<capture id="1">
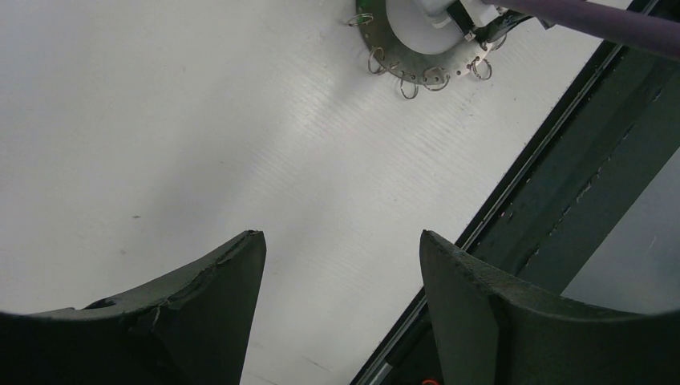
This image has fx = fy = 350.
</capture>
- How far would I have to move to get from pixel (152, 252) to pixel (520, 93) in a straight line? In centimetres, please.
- 39 centimetres
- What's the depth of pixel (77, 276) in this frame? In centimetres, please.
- 32 centimetres
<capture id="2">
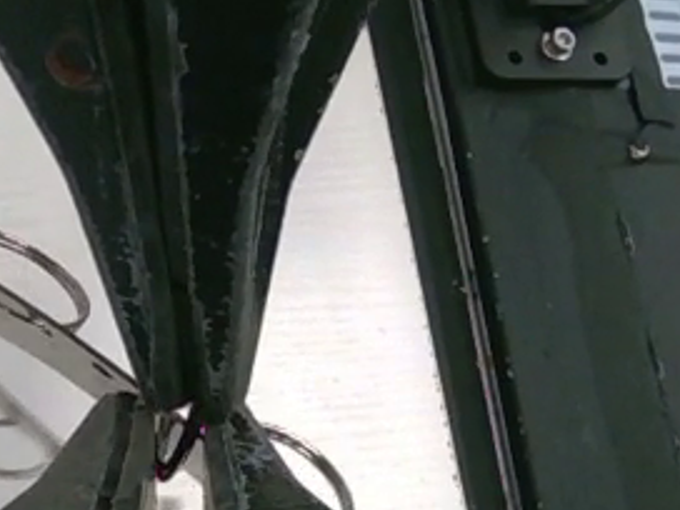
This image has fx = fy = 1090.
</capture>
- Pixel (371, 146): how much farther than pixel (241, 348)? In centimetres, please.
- 30 centimetres
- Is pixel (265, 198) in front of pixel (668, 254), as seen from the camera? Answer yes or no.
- yes
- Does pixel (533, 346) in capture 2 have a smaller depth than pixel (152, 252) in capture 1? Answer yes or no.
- no
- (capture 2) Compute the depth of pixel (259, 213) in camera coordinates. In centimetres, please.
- 11 centimetres
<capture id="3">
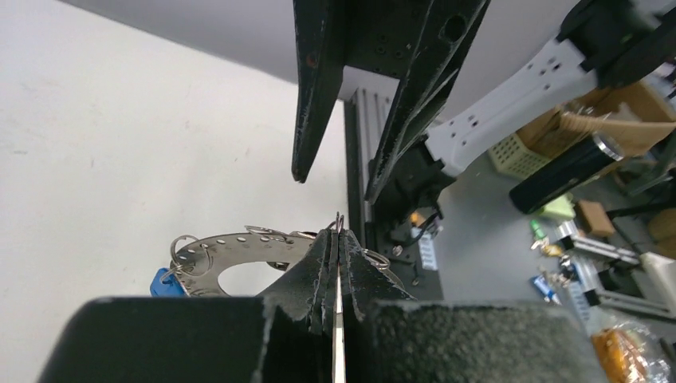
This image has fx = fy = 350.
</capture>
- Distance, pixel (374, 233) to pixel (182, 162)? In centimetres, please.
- 30 centimetres
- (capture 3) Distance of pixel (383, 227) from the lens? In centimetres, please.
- 56 centimetres
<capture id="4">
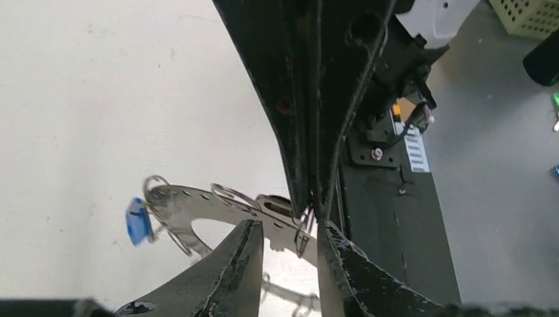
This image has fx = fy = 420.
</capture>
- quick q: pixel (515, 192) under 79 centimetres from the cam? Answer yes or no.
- yes
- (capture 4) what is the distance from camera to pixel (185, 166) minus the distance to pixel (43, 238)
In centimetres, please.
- 7 centimetres
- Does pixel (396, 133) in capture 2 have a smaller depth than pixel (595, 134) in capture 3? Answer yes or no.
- yes
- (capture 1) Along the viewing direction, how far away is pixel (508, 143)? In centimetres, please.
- 35 centimetres
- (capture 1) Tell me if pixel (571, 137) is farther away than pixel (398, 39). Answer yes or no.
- yes
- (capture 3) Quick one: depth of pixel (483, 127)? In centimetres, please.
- 44 centimetres
